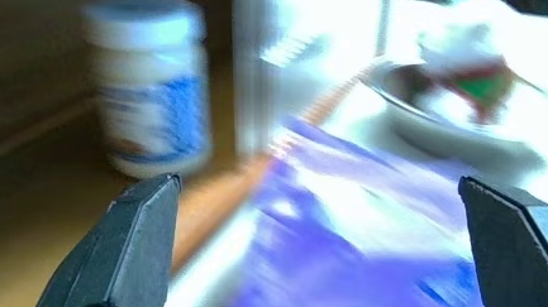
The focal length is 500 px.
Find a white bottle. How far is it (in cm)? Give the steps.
Pixel: (149, 66)
Edge pixels: (98, 91), (205, 79)
Apparent size = √((205 - 98)² + (91 - 79)²) = 108 px
Actual size ≈ 6.1 cm
Depth = focal length · actual size / apparent size = 500 · 6.1 / 108 = 28.2 cm
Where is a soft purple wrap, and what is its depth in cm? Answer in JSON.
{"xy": [357, 268], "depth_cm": 19.8}
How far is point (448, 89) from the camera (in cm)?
38.0
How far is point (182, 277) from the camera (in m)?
0.23
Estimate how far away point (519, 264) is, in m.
0.08
